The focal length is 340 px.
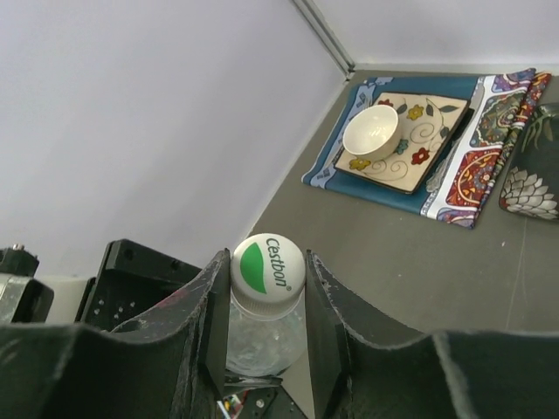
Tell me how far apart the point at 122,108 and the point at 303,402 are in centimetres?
65.2

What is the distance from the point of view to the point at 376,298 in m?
0.585

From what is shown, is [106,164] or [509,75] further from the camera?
[106,164]

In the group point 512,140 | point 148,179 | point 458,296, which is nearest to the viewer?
point 458,296

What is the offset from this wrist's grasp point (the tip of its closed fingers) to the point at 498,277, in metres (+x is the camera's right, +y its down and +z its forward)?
(0.316, 0.072, 0.334)

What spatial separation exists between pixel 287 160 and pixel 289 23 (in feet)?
1.096

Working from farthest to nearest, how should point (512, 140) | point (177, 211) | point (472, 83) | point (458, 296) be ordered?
point (177, 211)
point (472, 83)
point (512, 140)
point (458, 296)

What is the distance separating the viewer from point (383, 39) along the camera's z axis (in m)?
0.786

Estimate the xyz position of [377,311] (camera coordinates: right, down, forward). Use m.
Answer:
(0.025, 0.025, 0.086)

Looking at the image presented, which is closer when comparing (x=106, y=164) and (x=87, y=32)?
(x=87, y=32)

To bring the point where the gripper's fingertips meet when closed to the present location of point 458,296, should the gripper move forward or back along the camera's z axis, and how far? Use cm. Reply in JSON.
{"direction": "forward", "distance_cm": 35.6}

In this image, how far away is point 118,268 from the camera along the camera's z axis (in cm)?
22.0

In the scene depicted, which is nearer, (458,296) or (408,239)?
(458,296)

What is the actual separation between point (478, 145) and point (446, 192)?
9.9cm

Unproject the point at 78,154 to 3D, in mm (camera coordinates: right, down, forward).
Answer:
(-395, -114, 666)

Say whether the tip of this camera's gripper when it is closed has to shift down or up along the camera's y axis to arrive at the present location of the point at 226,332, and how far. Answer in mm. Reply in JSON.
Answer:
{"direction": "down", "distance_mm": 23}

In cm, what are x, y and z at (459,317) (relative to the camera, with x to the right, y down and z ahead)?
(26.2, 15.2, 49.2)

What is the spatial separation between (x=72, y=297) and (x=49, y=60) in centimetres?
56.9

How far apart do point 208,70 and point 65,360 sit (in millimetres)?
805

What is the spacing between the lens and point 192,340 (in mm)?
71

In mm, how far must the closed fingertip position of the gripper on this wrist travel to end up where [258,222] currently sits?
732

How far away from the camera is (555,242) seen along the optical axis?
0.459m

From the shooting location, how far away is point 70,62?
2.008ft

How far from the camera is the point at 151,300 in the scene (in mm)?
241

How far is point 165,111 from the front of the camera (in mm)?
732

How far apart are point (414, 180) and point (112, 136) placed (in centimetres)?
59.6

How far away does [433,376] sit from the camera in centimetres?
3.9
